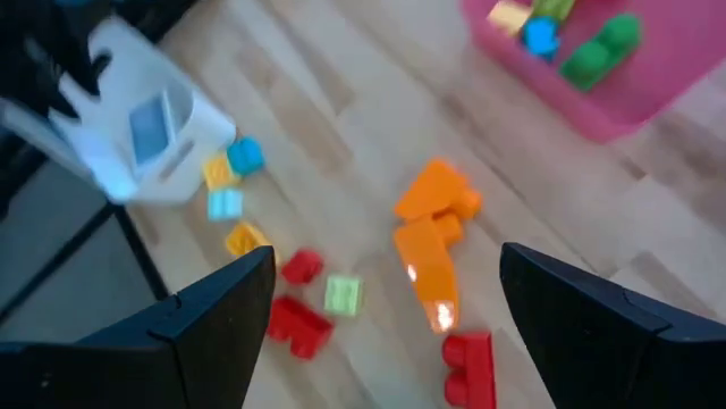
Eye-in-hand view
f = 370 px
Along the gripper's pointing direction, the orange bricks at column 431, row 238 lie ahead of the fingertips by 19.5cm.
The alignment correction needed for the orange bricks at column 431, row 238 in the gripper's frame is 4.9cm to the right and 8.5cm down.
